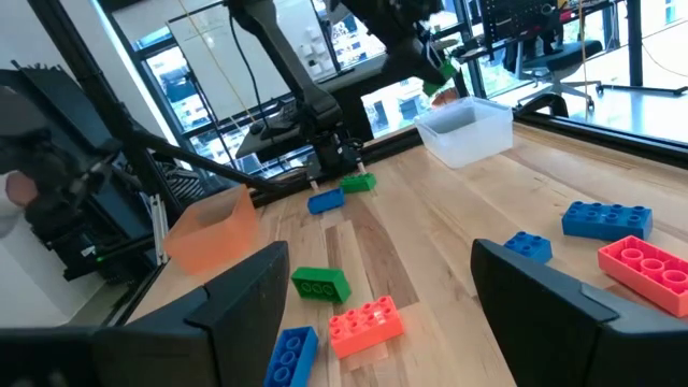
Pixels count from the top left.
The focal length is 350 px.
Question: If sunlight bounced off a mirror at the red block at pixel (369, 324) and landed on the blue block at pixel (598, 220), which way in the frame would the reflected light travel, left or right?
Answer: Right.

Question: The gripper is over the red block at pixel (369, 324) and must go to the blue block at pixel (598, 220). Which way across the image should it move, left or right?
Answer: Right.

